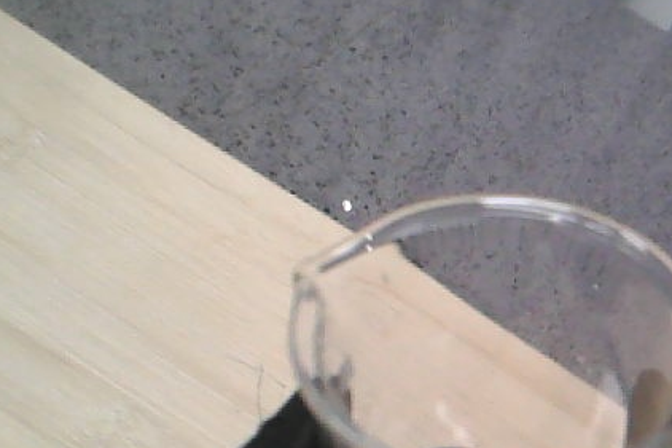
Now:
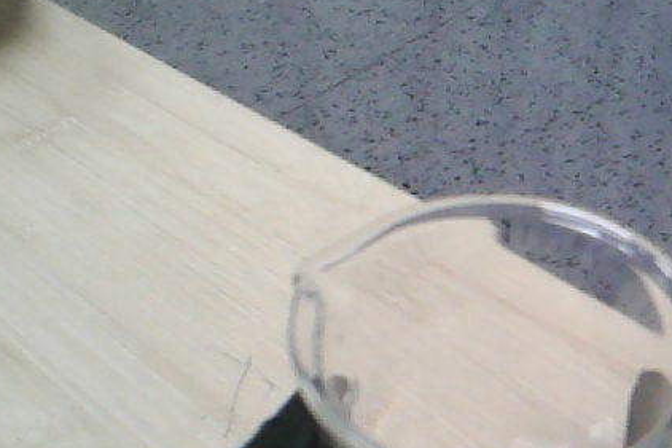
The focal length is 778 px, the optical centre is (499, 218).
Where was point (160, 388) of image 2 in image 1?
[199, 388]
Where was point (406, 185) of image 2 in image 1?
[328, 211]
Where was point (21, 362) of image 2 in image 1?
[77, 367]
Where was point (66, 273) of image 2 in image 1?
[87, 288]
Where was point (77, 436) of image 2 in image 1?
[145, 426]
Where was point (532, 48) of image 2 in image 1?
[407, 88]
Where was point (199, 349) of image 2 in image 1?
[220, 357]
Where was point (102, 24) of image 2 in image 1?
[2, 7]
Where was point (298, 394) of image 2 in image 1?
on the gripper
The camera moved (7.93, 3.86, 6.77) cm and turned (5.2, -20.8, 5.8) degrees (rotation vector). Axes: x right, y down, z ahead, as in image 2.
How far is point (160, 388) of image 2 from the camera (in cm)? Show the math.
Same point in image 1: (199, 388)
Lens distortion: small
Without the rotation = (199, 388) rotated by (-5.2, 20.8, -5.8) degrees = (512, 465)
Parallax in x = 512 - 160 = 352 px
Pixels from centre = 512 - 499 = 13 px
Depth = (focal length * move right - pixels from centre * move ahead) / parallax = (778 * 7.93 - 13 * 6.77) / 352 = (6169.54 - 88.01) / 352 = 6081.53 / 352 = 17.3 cm
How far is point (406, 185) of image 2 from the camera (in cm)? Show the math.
Same point in image 1: (328, 211)
Lens distortion: small
Without the rotation = (328, 211) rotated by (-5.2, 20.8, -5.8) degrees = (617, 285)
Parallax in x = 617 - 406 = 211 px
Pixels from centre = 617 - 499 = 118 px
Depth = (focal length * move right - pixels from centre * move ahead) / parallax = (778 * 7.93 - 118 * 6.77) / 211 = (6169.54 - 798.86) / 211 = 5370.68 / 211 = 25.5 cm
